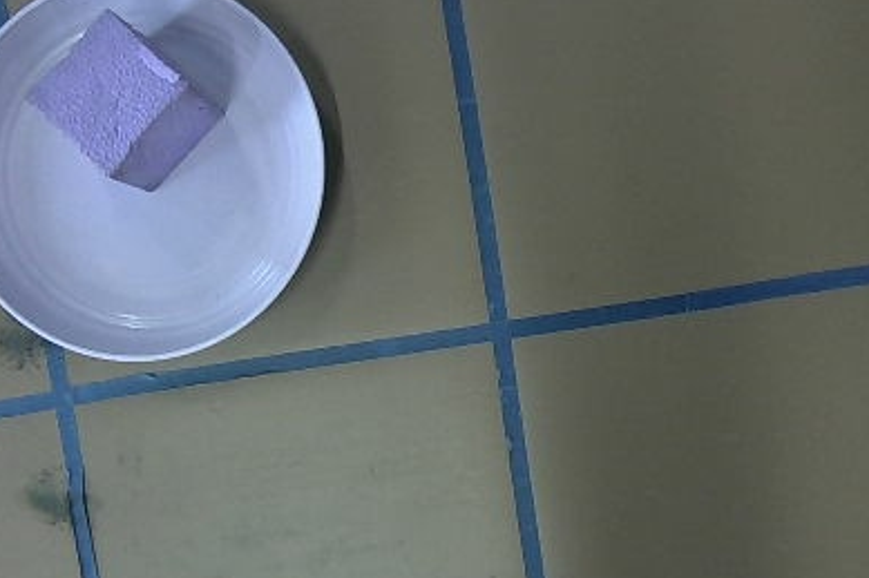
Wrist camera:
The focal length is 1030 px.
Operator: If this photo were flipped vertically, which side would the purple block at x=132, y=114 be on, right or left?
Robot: Left.
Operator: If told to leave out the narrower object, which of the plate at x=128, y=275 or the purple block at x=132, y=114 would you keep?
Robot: The plate.
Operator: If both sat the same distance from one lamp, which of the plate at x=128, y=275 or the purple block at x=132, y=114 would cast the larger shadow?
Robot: The plate.
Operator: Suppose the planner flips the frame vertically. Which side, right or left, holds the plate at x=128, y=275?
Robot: Left.
